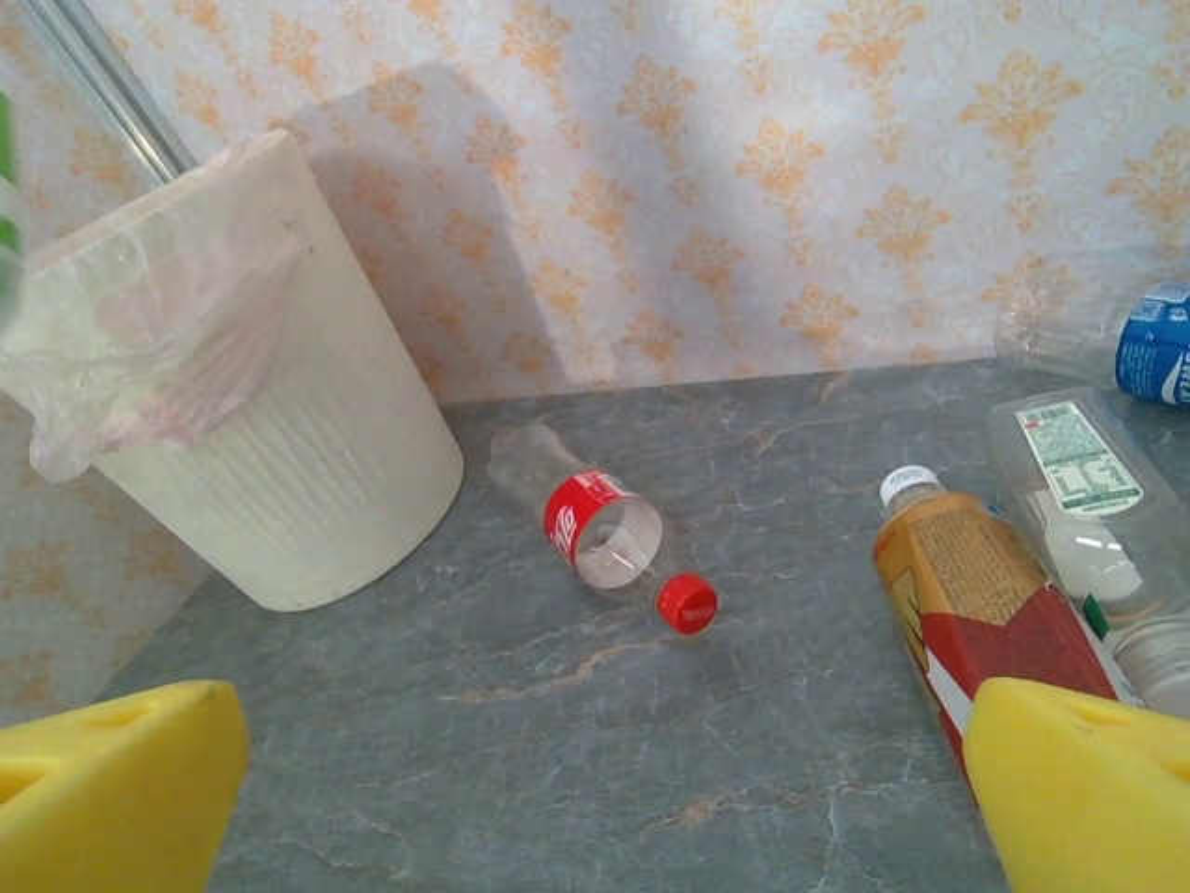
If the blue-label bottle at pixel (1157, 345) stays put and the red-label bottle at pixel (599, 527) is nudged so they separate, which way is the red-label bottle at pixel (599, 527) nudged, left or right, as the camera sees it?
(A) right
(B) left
B
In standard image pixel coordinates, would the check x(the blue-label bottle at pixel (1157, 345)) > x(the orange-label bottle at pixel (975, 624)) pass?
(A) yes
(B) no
A
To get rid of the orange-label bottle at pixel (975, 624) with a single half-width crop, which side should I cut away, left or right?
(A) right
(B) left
A
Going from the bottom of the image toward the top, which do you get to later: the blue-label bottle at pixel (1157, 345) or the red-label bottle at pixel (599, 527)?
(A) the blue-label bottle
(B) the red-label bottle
A
